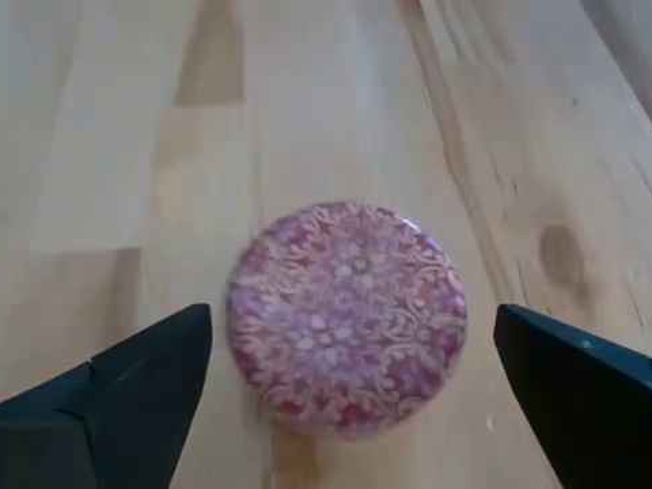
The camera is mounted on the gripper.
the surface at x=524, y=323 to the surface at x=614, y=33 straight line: 21.0 cm
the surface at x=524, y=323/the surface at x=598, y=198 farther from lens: the surface at x=598, y=198
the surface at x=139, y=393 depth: 7.1 cm
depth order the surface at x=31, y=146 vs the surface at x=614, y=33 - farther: the surface at x=614, y=33
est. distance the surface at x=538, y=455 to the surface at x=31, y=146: 21.7 cm
